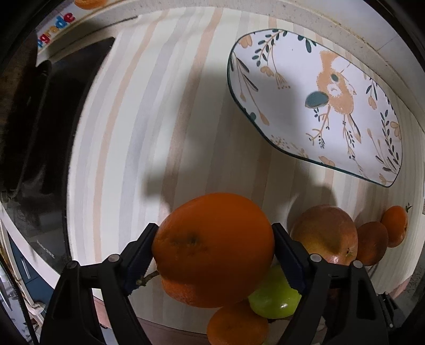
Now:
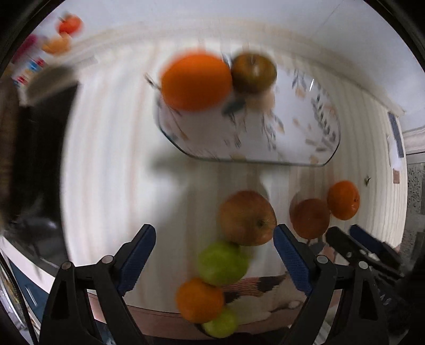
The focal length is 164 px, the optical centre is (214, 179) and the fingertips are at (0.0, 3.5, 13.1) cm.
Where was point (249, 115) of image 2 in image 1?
[331, 114]
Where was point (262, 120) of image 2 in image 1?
[343, 123]
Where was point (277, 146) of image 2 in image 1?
[356, 156]
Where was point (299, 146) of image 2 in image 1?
[372, 160]
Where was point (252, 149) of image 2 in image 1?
[335, 154]
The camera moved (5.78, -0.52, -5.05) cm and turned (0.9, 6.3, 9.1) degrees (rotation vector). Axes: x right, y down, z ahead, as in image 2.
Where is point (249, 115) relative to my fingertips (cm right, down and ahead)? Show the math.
Match in image 1: (331, 114)
Lens distortion: too large to triangulate
Depth by eye ~ 20.2 cm
Right of the camera ~ 4.6 cm
Down from the camera ~ -8.5 cm
From the fingertips = (right, down, depth) - fingertips = (4.6, -8.5, 20.2) - (0.0, 3.5, 13.1) = (4.6, -12.0, 7.1) cm
Between the fingers? no
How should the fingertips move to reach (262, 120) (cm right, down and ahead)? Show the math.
Match in image 1: (343, 123)
Lens distortion: too large to triangulate
Depth by eye ~ 20.3 cm
Right of the camera ~ 6.4 cm
Down from the camera ~ -8.0 cm
From the fingertips = (right, down, depth) - fingertips = (6.4, -8.0, 20.3) - (0.0, 3.5, 13.1) = (6.4, -11.5, 7.2) cm
Between the fingers? no
